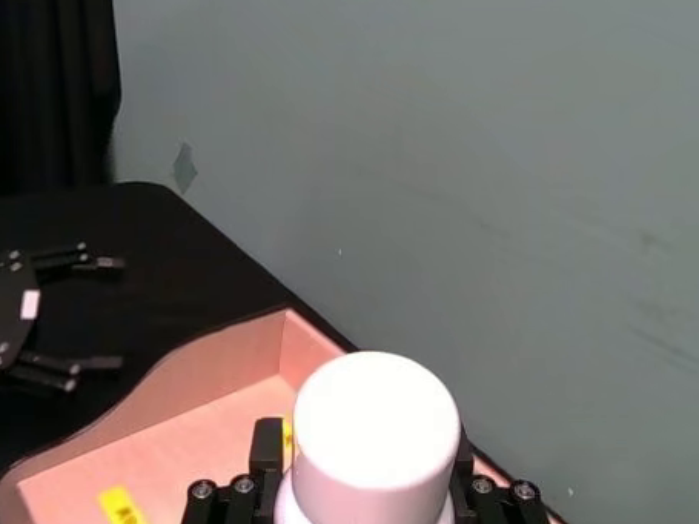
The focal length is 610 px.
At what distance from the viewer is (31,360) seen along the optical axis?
0.346 metres

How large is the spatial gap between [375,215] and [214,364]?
9.59 inches

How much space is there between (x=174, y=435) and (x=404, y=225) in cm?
27.3

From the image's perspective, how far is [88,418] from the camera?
47.3cm

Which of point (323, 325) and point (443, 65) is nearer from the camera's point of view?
point (443, 65)

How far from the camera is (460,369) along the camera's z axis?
52.8 centimetres

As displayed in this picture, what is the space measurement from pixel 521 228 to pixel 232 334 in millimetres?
223

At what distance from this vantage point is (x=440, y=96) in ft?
1.563

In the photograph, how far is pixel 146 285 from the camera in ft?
2.149

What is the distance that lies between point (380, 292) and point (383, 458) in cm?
47.0

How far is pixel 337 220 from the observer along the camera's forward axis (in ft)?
2.008

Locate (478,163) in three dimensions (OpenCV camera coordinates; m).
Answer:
(0.099, -0.075, 0.464)

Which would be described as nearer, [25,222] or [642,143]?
[642,143]

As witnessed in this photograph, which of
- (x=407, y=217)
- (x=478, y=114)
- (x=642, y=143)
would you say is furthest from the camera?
(x=407, y=217)

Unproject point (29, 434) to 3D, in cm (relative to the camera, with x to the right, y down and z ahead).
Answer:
(-24.1, 13.0, 45.0)

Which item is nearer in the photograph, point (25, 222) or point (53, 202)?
point (25, 222)

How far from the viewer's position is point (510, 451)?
504 mm

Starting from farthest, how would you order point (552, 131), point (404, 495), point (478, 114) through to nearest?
point (478, 114) > point (552, 131) > point (404, 495)

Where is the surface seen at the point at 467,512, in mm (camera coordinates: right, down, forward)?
(26, 56, 136)

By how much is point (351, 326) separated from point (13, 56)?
26.66 inches

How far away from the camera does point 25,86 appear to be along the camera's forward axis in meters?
0.899

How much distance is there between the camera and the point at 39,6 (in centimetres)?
85.0

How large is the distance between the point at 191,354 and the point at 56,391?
0.079m
